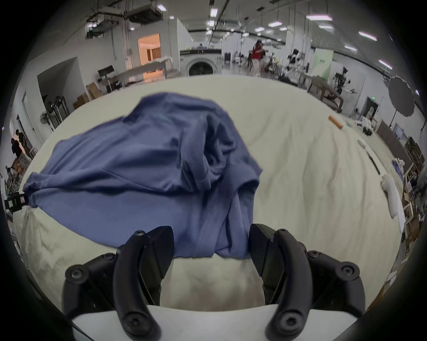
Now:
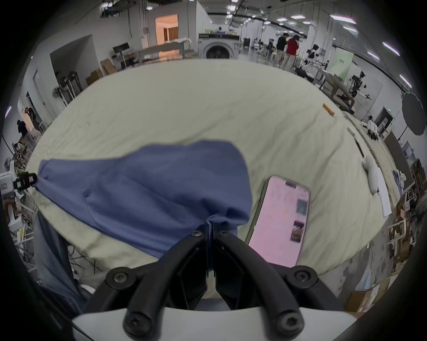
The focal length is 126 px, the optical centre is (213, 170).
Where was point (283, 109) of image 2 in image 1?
[299, 141]
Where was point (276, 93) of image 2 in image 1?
[282, 114]
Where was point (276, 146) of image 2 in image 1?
[308, 225]
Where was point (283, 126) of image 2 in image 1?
[310, 175]
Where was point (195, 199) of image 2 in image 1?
moved
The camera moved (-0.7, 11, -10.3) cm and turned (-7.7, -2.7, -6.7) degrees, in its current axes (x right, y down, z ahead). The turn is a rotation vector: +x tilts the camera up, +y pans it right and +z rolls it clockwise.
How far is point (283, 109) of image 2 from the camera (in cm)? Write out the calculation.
Same point in image 1: (299, 141)
Lens distortion: too large to triangulate
Depth ≈ 30.2 cm
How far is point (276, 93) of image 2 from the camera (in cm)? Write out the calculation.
Same point in image 1: (282, 114)
Lens distortion: too large to triangulate
Depth ≈ 36.4 cm
